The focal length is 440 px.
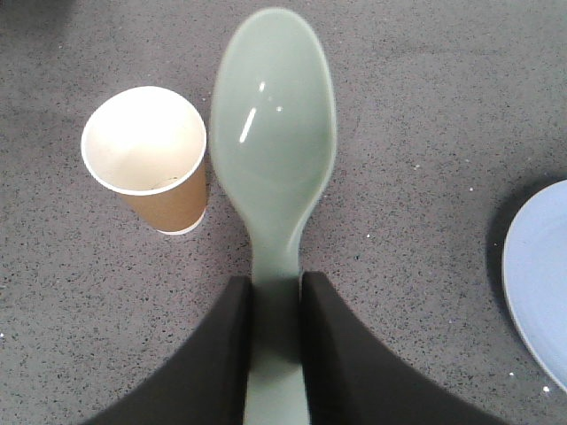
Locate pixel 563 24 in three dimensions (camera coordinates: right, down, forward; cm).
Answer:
(36.8, -21.6, 55.8)

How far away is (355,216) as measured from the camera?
435 millimetres

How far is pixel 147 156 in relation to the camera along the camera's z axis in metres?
0.379

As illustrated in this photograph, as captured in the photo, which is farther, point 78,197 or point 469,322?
point 78,197

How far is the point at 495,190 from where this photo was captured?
17.72 inches

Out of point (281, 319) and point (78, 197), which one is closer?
point (281, 319)

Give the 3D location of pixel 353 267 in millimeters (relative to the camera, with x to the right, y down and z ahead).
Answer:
(74, 71, 412)

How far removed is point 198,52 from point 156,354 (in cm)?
33.6

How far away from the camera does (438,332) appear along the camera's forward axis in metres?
0.389

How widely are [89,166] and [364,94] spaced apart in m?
0.317

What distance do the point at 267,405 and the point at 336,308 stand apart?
0.035m

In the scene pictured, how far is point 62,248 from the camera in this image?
412 mm

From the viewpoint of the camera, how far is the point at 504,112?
0.494 meters

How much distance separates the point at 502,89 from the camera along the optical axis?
0.507 meters

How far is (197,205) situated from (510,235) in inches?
11.16

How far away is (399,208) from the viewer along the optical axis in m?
0.439

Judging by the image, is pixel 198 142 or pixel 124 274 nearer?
pixel 198 142

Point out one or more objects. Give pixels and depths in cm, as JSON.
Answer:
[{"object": "mint-green spoon", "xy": [273, 146], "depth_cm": 12.9}, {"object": "upright brown paper cup", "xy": [151, 159], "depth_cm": 38.5}]
